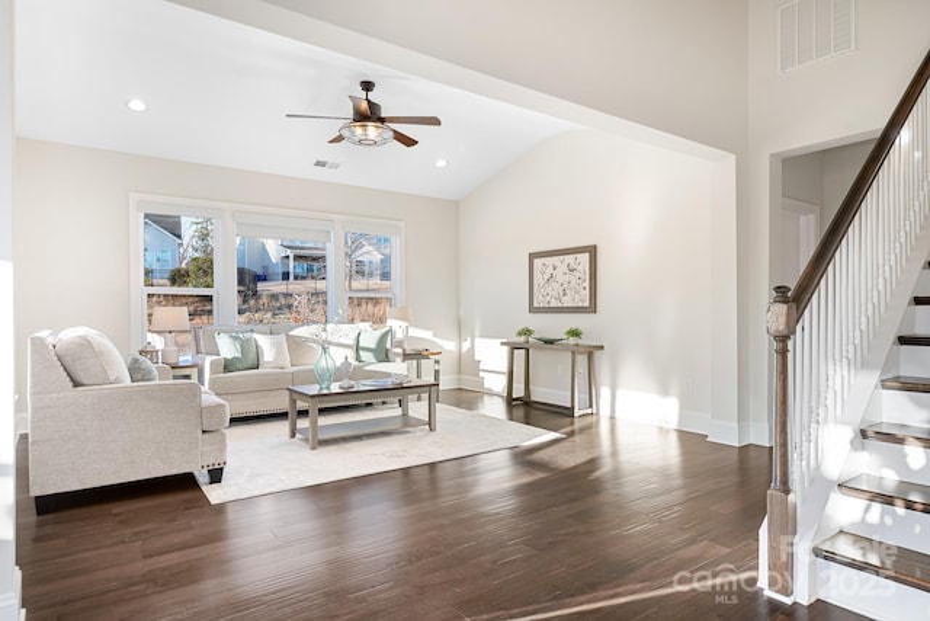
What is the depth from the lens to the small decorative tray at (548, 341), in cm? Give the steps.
Edges: (531, 338), (565, 340)
True size across the line of sight ≈ 38.0 cm
Size in pixels = √((565 - 531)² + (340 - 338)²) = 34 px
Focal length ≈ 550 px
Depth = focal length × true size / size in pixels = 550 × 38.0 / 34 = 614.7 cm
